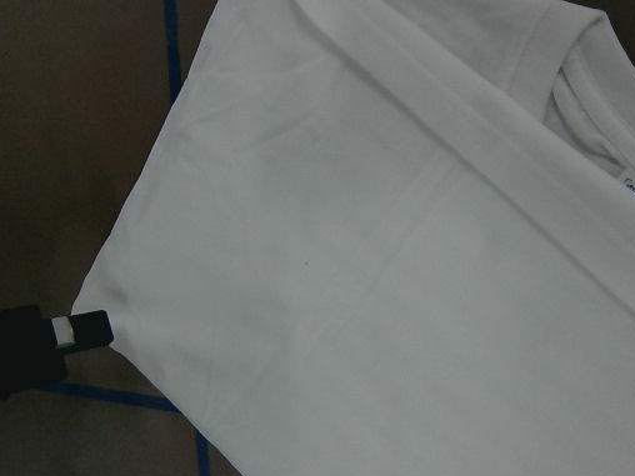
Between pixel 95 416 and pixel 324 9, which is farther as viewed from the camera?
pixel 95 416

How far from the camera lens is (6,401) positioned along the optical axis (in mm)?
506

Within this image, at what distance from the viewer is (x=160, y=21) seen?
379 mm

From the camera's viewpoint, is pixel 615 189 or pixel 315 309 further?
pixel 315 309

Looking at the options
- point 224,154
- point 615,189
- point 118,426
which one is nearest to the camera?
point 615,189

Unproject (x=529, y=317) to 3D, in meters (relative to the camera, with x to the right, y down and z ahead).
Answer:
(0.113, 0.043, 0.303)

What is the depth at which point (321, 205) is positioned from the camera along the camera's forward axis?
0.347 m

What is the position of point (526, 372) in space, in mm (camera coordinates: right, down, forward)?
(113, 73, 308)

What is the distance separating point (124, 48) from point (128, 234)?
127 millimetres

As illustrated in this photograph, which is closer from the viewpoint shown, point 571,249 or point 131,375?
point 571,249

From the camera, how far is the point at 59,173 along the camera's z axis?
1.438ft

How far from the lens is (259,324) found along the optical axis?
37.8 centimetres

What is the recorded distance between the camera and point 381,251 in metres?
0.334

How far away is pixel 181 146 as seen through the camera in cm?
38.4

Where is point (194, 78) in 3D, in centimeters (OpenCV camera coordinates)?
(-7.8, -10.2, 37.2)

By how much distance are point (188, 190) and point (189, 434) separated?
178 millimetres

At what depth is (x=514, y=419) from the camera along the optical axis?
31.4cm

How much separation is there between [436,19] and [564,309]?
0.165m

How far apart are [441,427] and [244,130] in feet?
0.705

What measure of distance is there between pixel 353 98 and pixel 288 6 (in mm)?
67

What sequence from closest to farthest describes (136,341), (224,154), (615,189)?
(615,189), (224,154), (136,341)

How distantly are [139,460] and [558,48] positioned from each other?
0.403 m

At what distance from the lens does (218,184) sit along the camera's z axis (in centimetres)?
37.6
